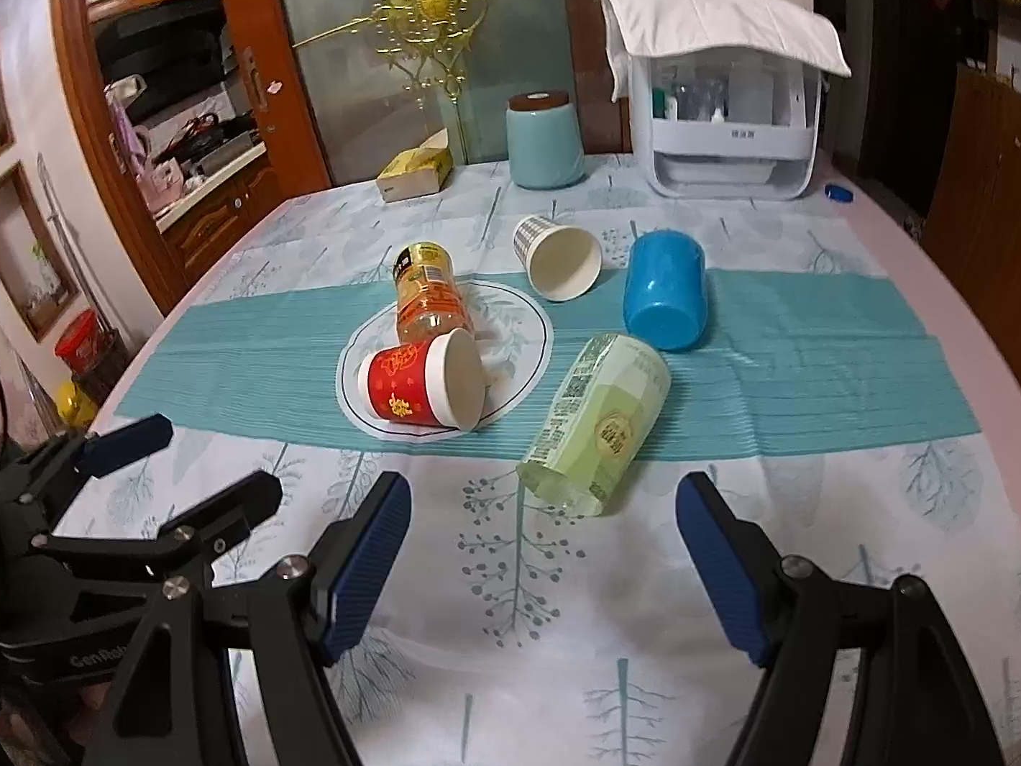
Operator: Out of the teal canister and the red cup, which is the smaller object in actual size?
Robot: The red cup.
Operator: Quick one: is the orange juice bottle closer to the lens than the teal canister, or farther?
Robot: Closer.
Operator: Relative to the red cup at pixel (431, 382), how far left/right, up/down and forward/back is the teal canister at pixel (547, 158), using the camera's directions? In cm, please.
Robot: Right 7.8 cm, up 29.7 cm, forward 29.4 cm.
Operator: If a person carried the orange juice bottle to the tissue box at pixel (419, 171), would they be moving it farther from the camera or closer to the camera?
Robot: Farther.
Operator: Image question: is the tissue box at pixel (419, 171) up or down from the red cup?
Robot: Up.
